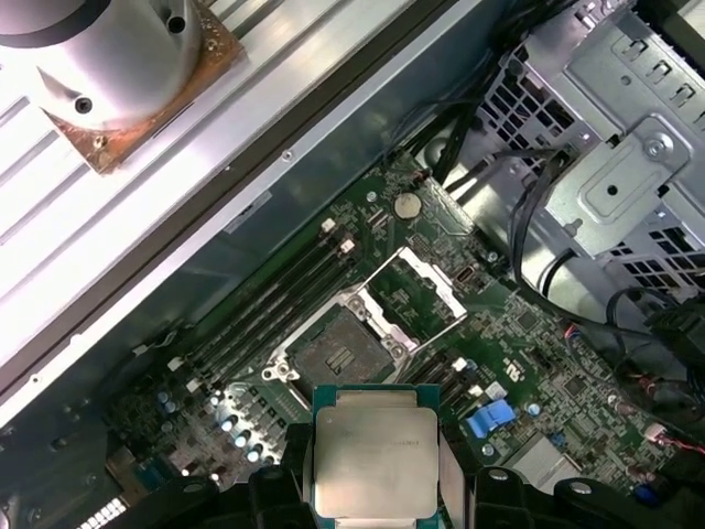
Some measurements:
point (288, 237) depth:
0.324 m
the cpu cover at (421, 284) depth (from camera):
0.325 m
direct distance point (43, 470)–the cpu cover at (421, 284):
0.251 m
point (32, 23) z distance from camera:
0.245 m
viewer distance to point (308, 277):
0.325 m
